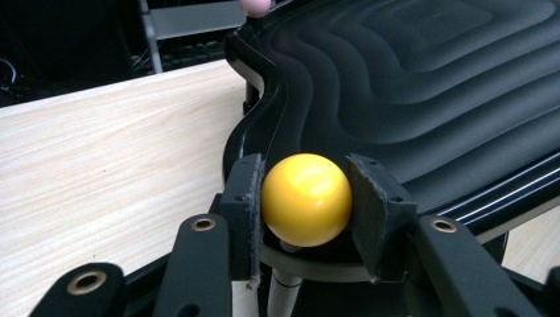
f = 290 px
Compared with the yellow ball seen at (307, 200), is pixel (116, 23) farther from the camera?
Yes
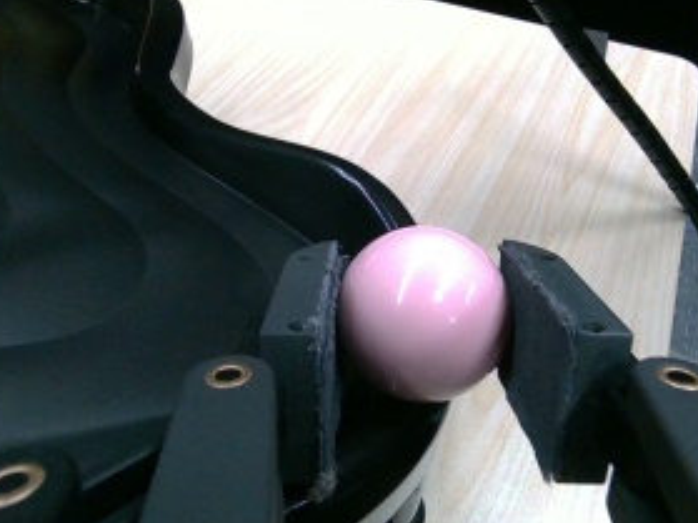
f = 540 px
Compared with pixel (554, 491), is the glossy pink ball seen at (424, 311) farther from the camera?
No
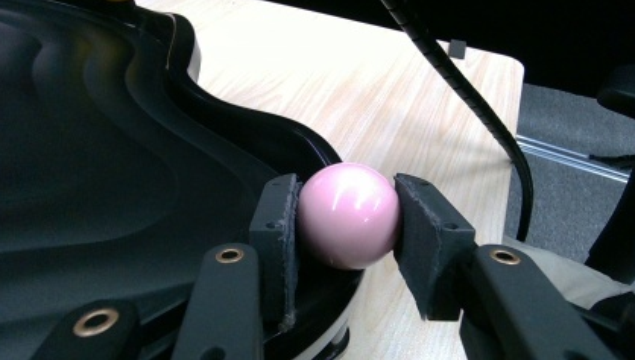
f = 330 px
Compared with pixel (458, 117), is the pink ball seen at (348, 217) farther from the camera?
No
